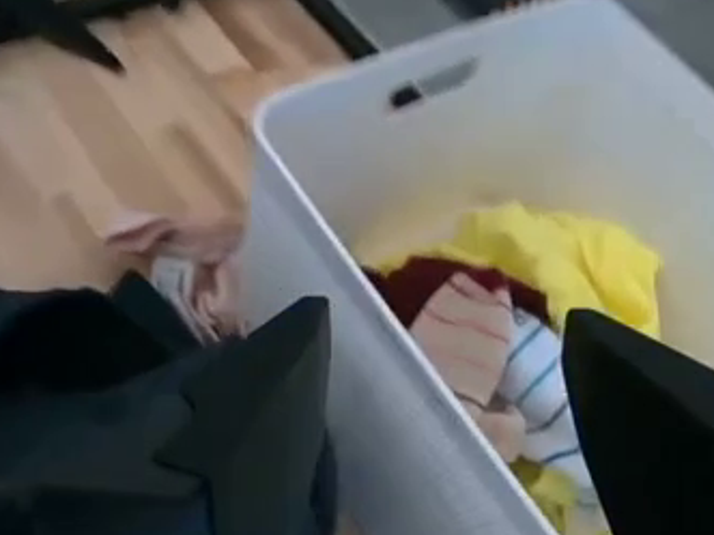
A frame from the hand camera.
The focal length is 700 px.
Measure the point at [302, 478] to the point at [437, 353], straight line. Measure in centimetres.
32.7cm
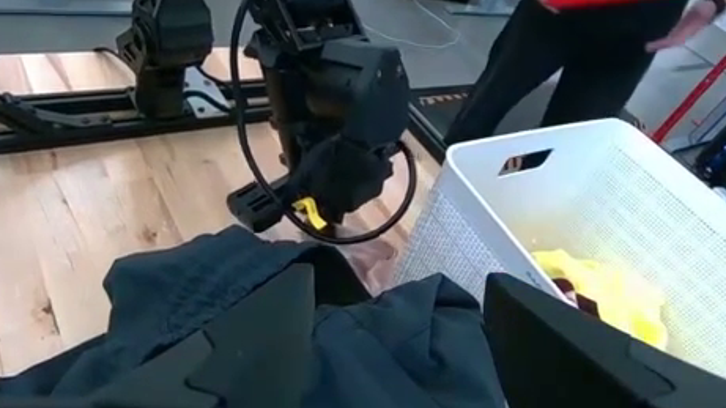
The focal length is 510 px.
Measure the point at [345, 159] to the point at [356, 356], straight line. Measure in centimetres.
19.1cm
